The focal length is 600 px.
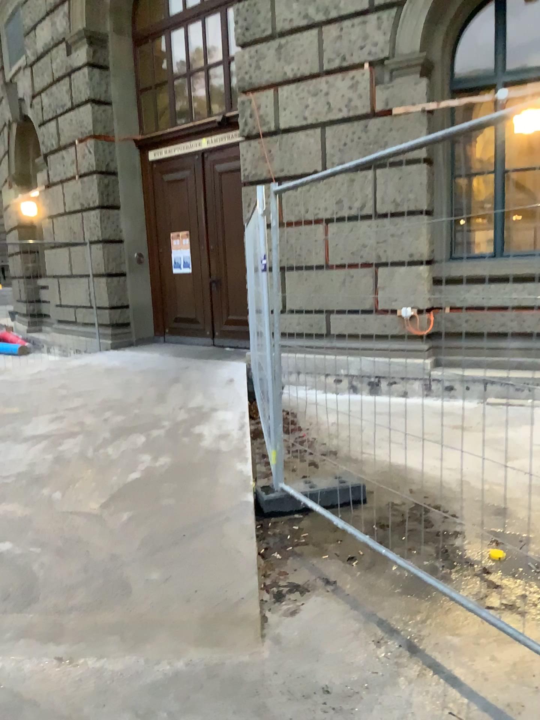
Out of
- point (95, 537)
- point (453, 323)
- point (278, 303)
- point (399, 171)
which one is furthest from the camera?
point (278, 303)

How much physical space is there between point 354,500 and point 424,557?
53 centimetres

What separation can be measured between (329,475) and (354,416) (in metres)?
0.84

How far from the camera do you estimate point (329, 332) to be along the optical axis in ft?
10.1

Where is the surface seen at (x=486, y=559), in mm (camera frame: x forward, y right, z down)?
(2965, 1082, 1031)

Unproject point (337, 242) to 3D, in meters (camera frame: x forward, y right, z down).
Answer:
(2.93, 0.34, -0.54)

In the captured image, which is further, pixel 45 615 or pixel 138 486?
pixel 138 486

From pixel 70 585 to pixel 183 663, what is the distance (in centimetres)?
81

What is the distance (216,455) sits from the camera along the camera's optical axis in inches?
173

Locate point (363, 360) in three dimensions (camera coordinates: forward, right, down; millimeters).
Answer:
(2859, 450, 38)

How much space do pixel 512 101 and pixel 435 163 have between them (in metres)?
0.38

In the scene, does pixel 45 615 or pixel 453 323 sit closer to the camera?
pixel 453 323

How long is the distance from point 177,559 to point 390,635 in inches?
44.0

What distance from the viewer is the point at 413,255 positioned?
8.07 feet

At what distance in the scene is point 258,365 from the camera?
3.74m

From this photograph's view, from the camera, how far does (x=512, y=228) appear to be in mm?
2016

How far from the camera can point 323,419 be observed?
126 inches

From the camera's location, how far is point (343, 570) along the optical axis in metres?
2.93

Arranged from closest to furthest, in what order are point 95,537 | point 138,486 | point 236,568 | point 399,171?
point 399,171 → point 236,568 → point 95,537 → point 138,486

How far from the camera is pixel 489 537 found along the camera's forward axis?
10.5 feet

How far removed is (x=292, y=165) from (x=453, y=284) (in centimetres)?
137

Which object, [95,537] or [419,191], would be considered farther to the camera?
[95,537]

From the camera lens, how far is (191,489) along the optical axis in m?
3.82
